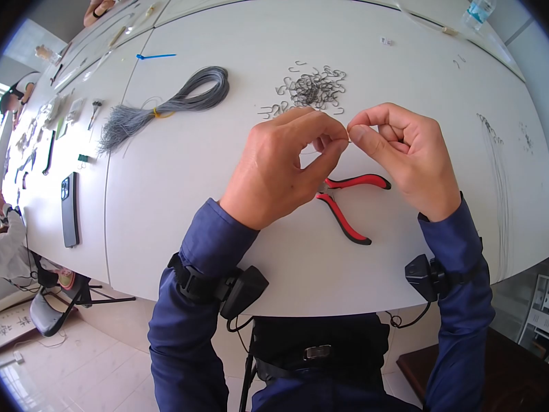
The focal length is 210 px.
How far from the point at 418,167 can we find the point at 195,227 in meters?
0.207

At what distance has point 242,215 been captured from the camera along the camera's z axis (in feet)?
0.572

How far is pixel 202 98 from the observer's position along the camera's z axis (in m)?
0.266

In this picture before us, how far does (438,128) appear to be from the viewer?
0.129 meters

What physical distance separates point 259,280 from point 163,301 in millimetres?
115

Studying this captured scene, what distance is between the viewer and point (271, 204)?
0.558 ft

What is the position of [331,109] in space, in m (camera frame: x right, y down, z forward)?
(0.076, -0.130, 0.254)

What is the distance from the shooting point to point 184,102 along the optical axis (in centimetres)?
26.8

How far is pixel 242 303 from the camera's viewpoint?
21.1cm

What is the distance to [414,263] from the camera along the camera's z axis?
0.195 metres

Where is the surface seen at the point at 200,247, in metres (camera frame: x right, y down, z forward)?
(-0.068, 0.038, 0.183)

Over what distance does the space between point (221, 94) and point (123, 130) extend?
0.191 m

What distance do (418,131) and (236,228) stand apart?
17.8 cm

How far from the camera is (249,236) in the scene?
0.647 ft

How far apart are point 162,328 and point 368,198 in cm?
28.8

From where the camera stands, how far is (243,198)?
17.0cm

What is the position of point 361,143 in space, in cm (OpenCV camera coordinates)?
(7.6, -5.6, 16.8)
